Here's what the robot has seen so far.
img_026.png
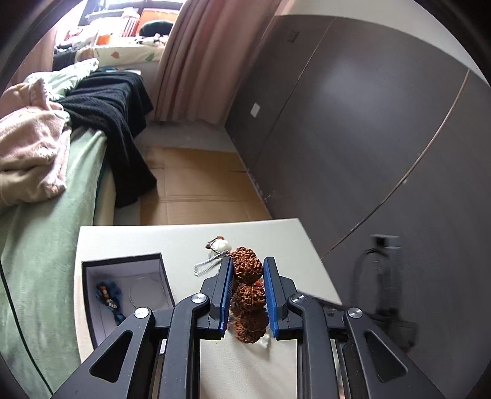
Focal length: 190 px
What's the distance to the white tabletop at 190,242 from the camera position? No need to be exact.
about 29cm
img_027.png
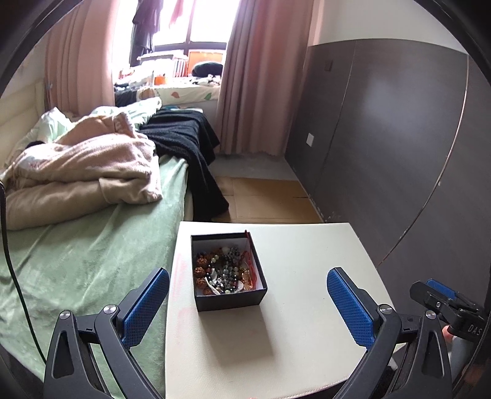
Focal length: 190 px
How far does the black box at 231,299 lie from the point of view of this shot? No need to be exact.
about 25cm
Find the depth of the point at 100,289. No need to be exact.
about 24cm
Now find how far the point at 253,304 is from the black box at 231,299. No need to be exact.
about 5cm
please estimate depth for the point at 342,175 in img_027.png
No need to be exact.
about 96cm
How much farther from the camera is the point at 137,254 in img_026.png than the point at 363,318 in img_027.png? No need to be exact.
17cm
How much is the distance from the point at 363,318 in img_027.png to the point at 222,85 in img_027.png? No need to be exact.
about 156cm
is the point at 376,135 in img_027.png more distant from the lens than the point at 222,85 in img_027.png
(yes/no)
no
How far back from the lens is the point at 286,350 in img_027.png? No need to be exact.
about 22cm
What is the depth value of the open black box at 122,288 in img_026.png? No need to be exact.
about 19cm
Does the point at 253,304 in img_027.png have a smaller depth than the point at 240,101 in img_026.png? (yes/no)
yes
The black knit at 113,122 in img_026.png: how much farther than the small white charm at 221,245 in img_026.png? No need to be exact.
about 12cm
